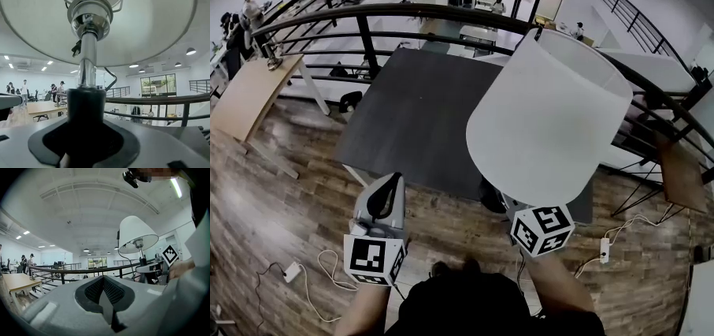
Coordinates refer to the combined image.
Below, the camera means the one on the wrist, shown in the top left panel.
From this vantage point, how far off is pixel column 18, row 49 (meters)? That's 1.175 meters.
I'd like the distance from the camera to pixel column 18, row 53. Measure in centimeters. 118.8 centimeters, roughly.
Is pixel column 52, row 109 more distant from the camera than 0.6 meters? Yes
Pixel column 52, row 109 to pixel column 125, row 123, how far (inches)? 52.5 inches
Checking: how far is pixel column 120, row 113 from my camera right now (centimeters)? It's about 107.3 centimeters away.
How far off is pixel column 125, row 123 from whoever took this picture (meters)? About 0.875 meters from the camera.
